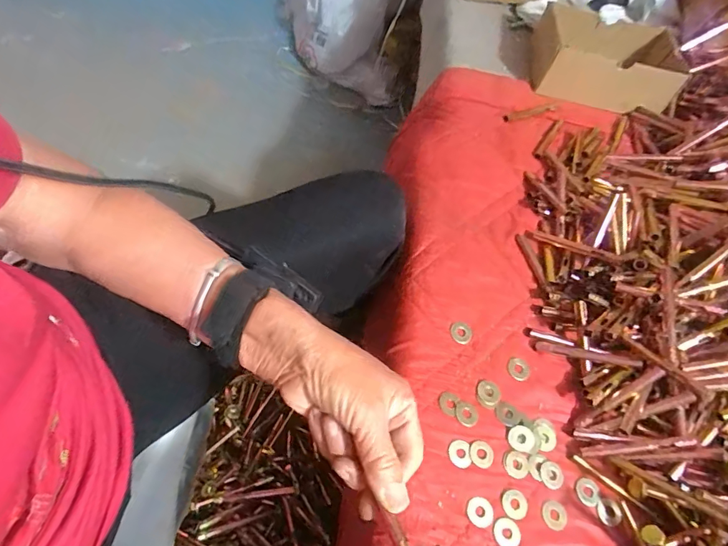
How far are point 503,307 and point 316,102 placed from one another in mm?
911

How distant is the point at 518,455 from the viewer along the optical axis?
1.312 feet

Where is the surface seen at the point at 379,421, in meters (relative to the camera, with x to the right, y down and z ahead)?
(0.009, 0.091, 0.277)

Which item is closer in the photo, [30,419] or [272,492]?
[30,419]

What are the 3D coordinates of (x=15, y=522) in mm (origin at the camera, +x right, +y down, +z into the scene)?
(-216, 154, 268)

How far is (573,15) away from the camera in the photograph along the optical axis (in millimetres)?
684

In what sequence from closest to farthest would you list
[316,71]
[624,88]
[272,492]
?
[272,492]
[624,88]
[316,71]

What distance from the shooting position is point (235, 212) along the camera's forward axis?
0.449 meters

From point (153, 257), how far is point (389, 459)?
204 millimetres

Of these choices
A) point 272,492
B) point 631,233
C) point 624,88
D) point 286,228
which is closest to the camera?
point 286,228

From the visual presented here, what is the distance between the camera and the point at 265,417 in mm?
625

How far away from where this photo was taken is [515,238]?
509mm

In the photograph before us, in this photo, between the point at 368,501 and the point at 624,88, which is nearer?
the point at 368,501

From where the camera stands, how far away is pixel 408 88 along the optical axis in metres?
1.153

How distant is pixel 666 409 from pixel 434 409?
0.204m

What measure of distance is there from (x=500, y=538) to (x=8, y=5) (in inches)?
67.85

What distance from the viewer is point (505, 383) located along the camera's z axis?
0.431 meters

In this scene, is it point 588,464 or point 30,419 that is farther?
point 588,464

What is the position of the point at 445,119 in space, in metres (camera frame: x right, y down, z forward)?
(0.107, -0.201, 0.596)

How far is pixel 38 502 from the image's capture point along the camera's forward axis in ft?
0.874

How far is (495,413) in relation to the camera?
41.5cm

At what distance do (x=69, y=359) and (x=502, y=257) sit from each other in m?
0.412

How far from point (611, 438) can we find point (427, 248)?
0.241m
